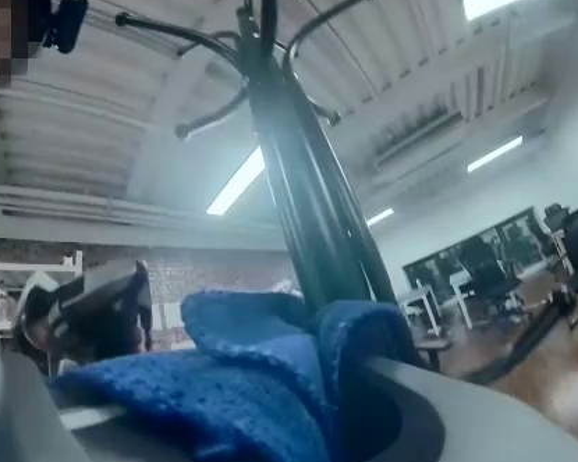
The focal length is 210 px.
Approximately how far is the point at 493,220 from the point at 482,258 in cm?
216.0

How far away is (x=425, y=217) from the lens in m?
4.152

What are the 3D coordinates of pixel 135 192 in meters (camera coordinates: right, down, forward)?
(-1.707, -0.434, 2.121)

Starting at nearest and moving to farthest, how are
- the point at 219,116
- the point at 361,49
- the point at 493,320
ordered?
the point at 219,116, the point at 361,49, the point at 493,320

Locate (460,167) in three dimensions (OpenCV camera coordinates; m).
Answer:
(3.686, -1.466, 3.618)

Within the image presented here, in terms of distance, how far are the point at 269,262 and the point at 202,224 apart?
1.455 metres

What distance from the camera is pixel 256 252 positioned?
3742 millimetres

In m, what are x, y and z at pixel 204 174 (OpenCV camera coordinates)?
(-1.073, -0.708, 2.576)

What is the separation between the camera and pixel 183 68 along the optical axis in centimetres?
123.7

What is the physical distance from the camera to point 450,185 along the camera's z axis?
3.772 meters

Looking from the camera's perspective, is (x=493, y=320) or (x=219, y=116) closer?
(x=219, y=116)

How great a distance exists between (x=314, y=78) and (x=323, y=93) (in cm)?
21.5

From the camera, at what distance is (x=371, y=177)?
10.215 ft

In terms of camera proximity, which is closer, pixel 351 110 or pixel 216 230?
pixel 351 110

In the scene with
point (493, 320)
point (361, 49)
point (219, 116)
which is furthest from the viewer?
point (493, 320)

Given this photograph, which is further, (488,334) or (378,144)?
(378,144)

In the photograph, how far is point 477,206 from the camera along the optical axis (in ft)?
11.209

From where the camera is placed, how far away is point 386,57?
158.6cm

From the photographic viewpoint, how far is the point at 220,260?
316.3 centimetres

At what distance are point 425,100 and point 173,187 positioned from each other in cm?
341.3

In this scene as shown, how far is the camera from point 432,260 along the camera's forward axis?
4107 millimetres

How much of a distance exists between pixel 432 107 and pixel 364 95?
1.146 m

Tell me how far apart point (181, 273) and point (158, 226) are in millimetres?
676
